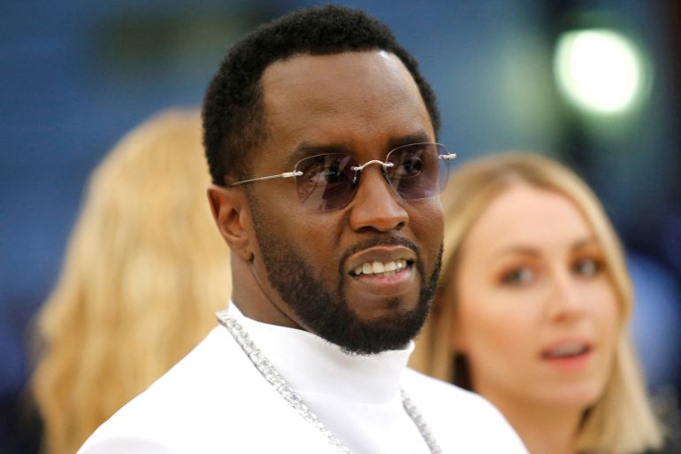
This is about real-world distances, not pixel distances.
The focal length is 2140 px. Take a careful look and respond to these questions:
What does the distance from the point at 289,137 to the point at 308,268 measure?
0.28 metres

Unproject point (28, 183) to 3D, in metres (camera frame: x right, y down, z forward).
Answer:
(-1.95, -0.27, 13.36)

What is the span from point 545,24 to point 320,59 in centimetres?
1064

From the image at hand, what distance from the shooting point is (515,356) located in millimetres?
7672

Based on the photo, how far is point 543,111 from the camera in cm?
1535

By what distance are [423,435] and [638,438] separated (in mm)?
3551

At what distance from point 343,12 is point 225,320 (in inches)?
29.3

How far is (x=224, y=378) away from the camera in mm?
4539

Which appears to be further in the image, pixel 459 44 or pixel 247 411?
pixel 459 44

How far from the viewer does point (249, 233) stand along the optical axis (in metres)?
4.74

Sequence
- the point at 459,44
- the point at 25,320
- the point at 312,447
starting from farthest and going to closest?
1. the point at 459,44
2. the point at 25,320
3. the point at 312,447

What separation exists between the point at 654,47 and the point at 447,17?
157 centimetres

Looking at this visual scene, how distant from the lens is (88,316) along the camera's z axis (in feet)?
24.8

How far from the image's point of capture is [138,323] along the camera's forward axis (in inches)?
291

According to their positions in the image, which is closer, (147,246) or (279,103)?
(279,103)

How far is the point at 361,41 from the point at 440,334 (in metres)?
3.60

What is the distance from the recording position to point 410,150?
15.4ft

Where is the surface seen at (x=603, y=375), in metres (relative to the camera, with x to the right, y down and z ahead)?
(0.99, 0.56, 8.03)

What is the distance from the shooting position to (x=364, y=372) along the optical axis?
4.69 metres

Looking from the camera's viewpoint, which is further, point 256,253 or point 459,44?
point 459,44

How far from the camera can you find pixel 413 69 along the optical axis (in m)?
5.09

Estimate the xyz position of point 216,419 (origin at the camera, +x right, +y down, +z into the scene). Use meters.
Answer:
(-0.25, 0.39, 4.32)

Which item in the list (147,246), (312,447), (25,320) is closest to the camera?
(312,447)
